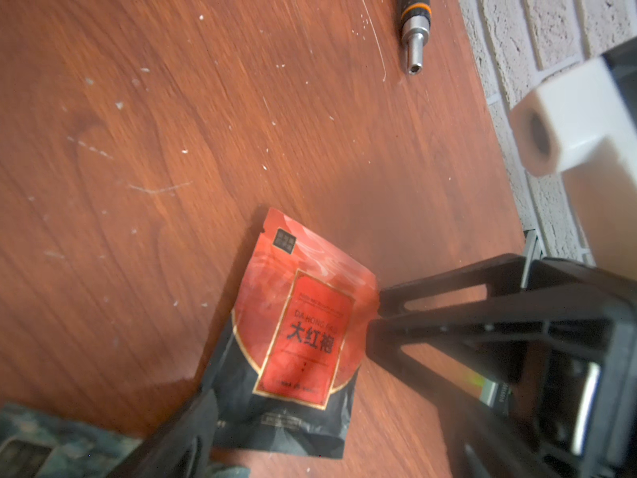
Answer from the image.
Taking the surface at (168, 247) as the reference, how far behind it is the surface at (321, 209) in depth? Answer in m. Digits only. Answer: 0.05
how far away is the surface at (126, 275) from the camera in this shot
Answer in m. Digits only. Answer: 0.09
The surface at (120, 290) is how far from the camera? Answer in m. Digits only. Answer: 0.09
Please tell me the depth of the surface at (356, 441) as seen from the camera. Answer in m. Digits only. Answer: 0.14
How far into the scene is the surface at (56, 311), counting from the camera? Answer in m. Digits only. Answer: 0.08
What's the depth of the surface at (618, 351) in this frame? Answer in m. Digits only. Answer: 0.07
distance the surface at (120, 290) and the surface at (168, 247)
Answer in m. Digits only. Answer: 0.02
